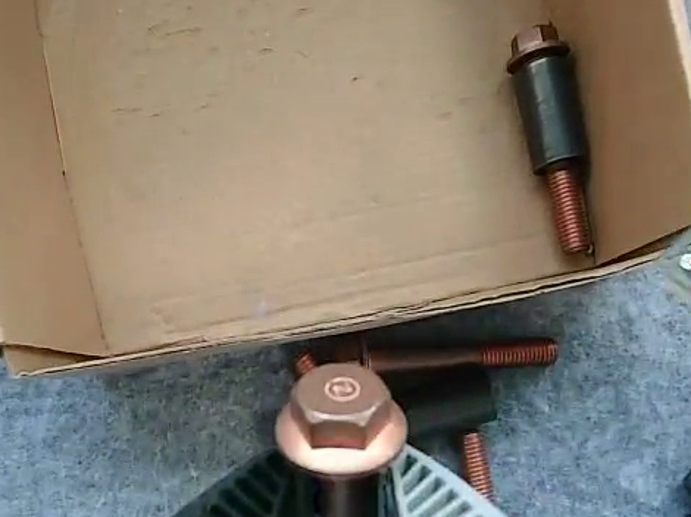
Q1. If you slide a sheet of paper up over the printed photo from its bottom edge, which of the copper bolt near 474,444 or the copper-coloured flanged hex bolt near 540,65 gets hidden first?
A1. the copper bolt

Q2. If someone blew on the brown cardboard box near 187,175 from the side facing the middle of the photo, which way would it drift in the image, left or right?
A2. left

